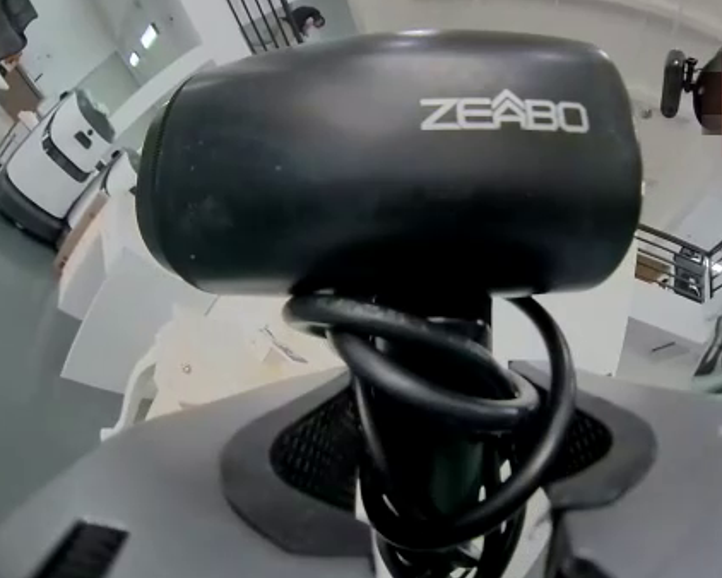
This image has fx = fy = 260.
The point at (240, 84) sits 72 millimeters from the camera.
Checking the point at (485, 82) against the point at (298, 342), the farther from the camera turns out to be the point at (298, 342).
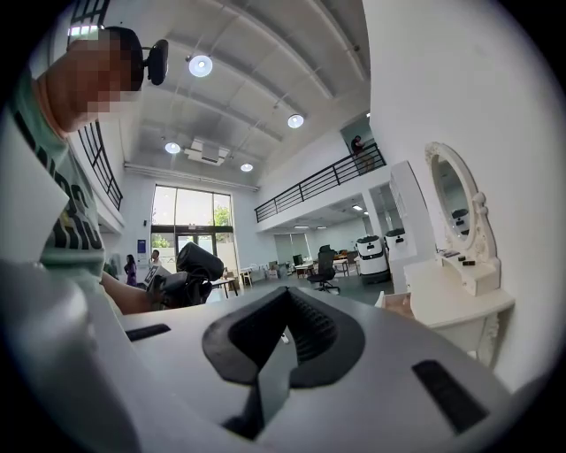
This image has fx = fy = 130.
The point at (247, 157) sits 6108 millimeters from the camera.
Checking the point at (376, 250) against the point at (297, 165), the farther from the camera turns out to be the point at (297, 165).
